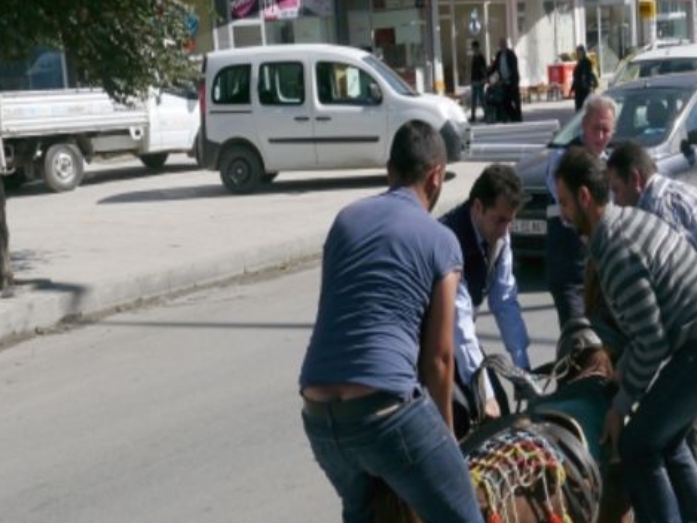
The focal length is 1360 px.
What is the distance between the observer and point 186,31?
13.3 metres

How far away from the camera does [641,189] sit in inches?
210

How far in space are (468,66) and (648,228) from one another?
1200 inches

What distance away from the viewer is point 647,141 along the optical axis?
11797 mm

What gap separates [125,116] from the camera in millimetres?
21378

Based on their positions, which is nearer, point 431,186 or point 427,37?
point 431,186

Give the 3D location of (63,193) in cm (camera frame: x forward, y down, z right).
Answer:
(2077, -103, -435)

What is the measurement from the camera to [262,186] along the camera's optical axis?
19.3m

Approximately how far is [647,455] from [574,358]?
473 mm

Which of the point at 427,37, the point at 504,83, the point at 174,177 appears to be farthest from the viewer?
the point at 427,37

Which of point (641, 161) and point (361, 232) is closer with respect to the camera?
point (361, 232)

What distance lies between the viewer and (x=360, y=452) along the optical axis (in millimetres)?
3855

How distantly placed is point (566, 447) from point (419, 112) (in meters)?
13.8

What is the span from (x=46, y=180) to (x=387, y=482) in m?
17.5

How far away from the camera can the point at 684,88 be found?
12266 mm

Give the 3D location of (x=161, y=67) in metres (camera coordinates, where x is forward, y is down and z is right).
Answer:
(12.88, -1.84, -1.78)

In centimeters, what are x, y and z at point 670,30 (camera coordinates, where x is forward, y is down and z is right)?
(4859, -836, 1167)

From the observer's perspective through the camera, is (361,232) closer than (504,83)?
Yes

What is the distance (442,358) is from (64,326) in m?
7.59

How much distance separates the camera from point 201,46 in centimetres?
2752

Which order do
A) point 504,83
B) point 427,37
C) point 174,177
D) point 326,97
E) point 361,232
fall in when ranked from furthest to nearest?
1. point 427,37
2. point 504,83
3. point 174,177
4. point 326,97
5. point 361,232

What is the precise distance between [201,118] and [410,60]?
13.8m

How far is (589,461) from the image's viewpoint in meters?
4.61
